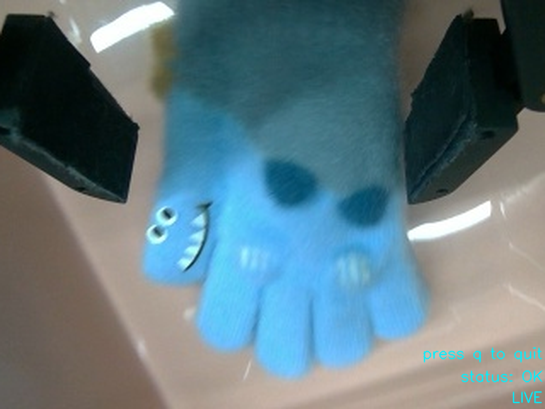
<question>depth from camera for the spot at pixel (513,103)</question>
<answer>5.7 centimetres</answer>
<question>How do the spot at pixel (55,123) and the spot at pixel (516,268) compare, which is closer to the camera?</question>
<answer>The spot at pixel (55,123)</answer>
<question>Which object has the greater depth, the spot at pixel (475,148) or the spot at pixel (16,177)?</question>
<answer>The spot at pixel (16,177)</answer>
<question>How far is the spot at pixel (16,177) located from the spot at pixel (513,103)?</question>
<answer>15.8 centimetres</answer>
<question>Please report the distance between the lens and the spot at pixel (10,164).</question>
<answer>14.2 centimetres</answer>
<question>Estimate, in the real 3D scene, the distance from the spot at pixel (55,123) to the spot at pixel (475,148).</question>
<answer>7.8 centimetres</answer>
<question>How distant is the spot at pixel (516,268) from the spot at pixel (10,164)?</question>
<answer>18.9 centimetres</answer>
